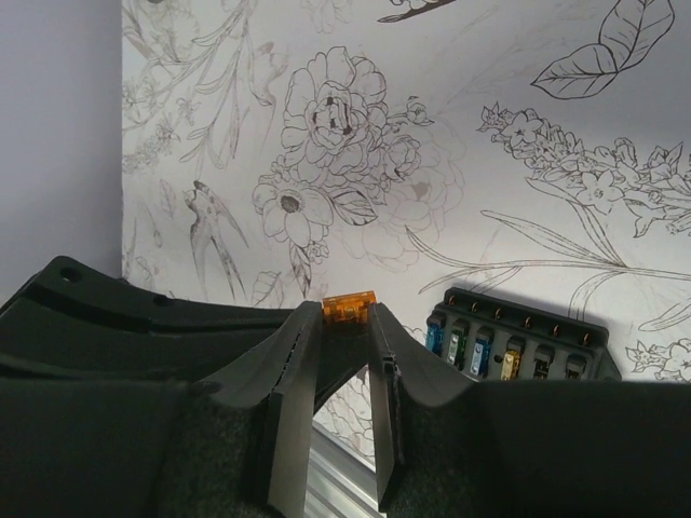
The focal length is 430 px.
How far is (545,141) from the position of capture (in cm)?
23.3

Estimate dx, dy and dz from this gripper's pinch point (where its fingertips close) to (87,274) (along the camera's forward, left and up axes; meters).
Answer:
(0.007, 0.091, 0.013)

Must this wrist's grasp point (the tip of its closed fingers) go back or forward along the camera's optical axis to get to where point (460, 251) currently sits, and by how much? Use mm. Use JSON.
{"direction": "forward", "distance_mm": 126}

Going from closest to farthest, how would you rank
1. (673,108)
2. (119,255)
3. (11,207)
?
1. (673,108)
2. (11,207)
3. (119,255)

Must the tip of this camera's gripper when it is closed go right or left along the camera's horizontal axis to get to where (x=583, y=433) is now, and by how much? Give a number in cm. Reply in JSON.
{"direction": "right", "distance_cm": 2.4}

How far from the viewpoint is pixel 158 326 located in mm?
150

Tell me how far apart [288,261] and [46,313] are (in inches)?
9.90

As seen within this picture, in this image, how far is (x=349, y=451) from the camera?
0.368 m

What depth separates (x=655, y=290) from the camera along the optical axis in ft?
0.691

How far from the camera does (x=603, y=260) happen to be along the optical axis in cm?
22.4

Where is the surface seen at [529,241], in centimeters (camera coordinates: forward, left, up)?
(24.6, -10.5, 1.2)

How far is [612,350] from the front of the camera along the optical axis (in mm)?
227

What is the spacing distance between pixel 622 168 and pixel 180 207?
428 millimetres

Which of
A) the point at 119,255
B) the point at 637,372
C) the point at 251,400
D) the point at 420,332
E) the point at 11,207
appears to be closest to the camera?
the point at 251,400

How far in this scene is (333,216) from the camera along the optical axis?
340 millimetres

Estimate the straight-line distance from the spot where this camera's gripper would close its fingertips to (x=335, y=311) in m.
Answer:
0.002

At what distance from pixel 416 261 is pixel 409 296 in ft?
0.085

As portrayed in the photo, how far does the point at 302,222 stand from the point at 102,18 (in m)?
0.403

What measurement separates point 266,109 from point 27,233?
40.2cm

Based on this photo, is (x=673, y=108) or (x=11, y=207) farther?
(x=11, y=207)

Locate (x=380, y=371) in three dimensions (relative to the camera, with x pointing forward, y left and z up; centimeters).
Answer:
(9.9, -0.7, -2.6)

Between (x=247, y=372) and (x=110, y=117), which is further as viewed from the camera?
(x=110, y=117)

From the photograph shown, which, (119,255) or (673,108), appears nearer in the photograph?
(673,108)

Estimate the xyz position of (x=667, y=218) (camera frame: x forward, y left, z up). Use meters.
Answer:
(0.203, -0.155, 0.021)

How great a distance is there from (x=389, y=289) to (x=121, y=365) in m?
0.210

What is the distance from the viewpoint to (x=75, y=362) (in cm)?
12.5

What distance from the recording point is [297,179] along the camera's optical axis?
1.179ft
